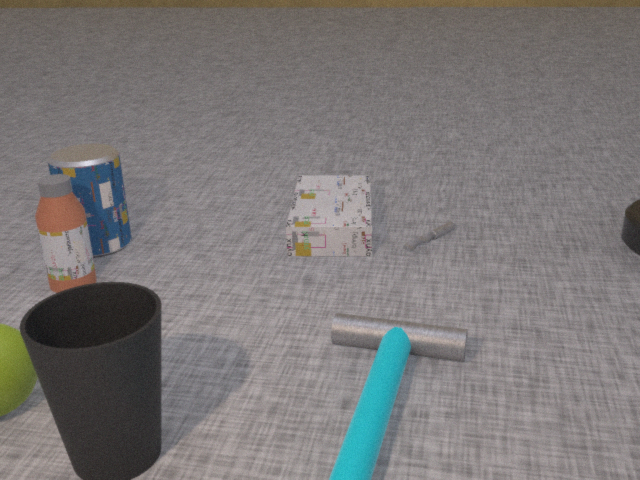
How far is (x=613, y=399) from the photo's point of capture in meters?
0.525

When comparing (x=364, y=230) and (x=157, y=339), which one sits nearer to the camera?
(x=157, y=339)

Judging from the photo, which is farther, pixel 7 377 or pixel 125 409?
pixel 7 377

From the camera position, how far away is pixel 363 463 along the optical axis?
1.431 feet

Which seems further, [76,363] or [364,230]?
[364,230]

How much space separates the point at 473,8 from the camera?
9.138ft

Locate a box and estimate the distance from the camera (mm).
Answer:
[330, 216], 768 mm

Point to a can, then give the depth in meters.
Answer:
(97, 193), 0.740 meters

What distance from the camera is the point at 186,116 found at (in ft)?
4.353

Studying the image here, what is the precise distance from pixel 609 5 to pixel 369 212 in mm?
2391

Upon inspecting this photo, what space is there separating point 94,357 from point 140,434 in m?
0.074

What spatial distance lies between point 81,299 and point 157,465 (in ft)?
0.403

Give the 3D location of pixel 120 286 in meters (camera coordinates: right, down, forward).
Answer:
(-0.134, 0.031, 0.473)

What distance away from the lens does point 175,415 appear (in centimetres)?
52.0

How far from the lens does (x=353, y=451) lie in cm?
44.3

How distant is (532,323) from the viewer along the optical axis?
625mm

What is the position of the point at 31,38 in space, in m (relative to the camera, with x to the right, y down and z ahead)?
(-0.950, -0.663, 2.312)

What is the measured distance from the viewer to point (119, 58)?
1924mm

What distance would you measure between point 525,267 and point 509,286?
48 millimetres
